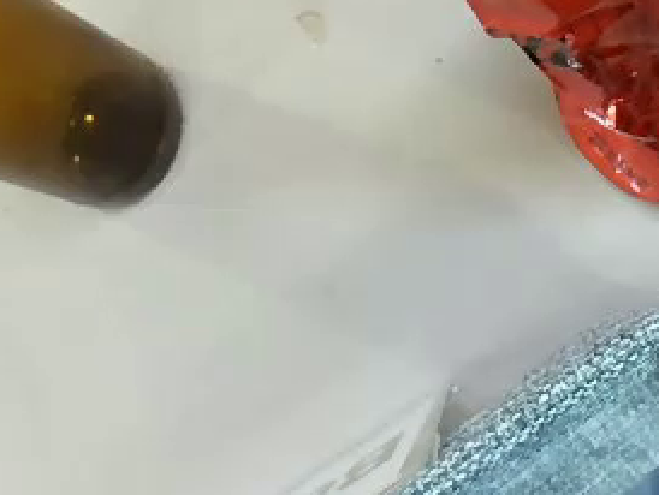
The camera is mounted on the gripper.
The spot at <258, 128> lies at roughly 276 mm from the camera.
The distance between the lens and the spot at <369, 464> is 238 mm.
The spot at <436, 159> and the spot at <436, 39> are 38 mm apart.
In the real scene, the spot at <258, 128> and the spot at <258, 179> are separated by 17 mm, point to point.
Relative to the camera, the spot at <609, 176> sits at a depth of 230 mm.
